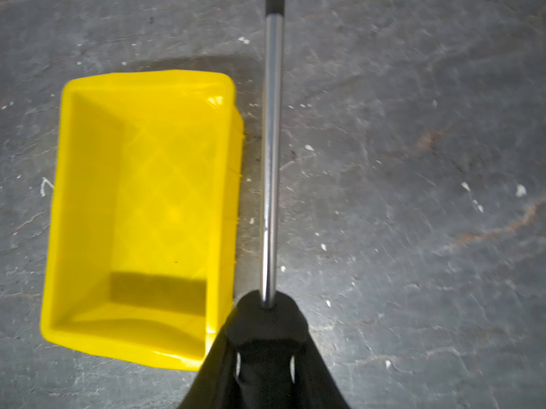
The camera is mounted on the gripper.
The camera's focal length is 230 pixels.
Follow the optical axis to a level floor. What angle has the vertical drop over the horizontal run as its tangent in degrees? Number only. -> 81
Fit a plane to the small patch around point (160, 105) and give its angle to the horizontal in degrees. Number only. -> 83
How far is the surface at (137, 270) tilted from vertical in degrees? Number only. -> 89
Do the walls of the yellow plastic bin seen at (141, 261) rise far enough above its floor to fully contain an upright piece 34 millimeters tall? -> Yes.
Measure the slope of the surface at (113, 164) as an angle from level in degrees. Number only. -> 89
